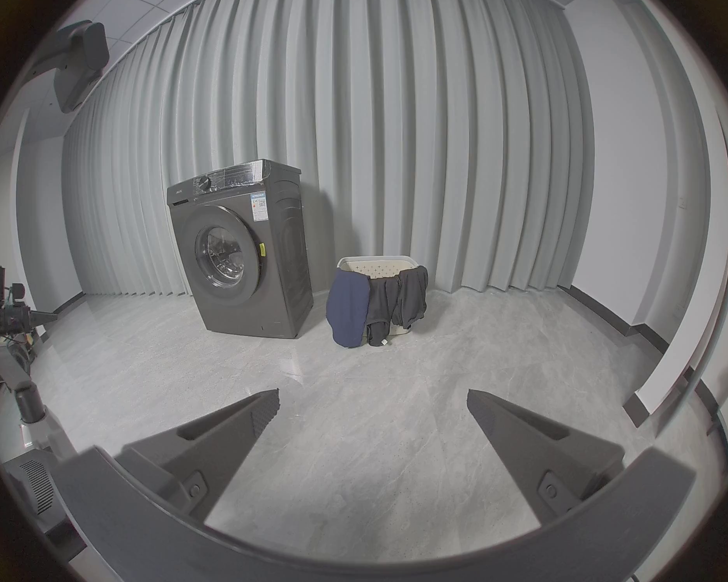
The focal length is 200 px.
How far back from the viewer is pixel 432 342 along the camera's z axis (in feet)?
3.158

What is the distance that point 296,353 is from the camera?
91.4 centimetres

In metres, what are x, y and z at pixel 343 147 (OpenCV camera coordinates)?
(-0.128, -0.861, 1.063)

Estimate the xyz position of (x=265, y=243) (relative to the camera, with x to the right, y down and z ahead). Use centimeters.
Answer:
(-40.7, -19.6, 77.7)

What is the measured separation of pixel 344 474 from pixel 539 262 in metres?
1.878

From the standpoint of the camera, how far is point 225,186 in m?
0.667

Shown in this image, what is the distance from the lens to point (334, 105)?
2.996ft

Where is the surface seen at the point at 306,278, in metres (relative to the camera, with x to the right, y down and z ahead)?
(-0.341, -0.075, 1.174)

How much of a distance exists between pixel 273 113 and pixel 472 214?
1456 millimetres

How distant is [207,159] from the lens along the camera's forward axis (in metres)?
1.069

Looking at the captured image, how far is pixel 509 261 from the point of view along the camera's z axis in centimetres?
129.4

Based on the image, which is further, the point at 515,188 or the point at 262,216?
the point at 515,188

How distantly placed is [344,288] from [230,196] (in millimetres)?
618

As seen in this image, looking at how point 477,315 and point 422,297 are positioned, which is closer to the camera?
point 422,297

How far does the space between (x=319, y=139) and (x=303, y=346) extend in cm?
121.1

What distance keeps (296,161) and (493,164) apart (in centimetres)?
123.3

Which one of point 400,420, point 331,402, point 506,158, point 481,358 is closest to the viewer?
point 400,420

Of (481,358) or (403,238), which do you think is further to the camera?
(403,238)

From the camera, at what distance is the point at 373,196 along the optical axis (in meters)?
1.145

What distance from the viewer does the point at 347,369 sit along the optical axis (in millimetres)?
830

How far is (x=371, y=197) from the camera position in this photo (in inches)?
45.15

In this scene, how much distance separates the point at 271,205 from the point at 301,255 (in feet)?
1.296

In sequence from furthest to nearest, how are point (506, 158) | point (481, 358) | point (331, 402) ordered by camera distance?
1. point (506, 158)
2. point (481, 358)
3. point (331, 402)
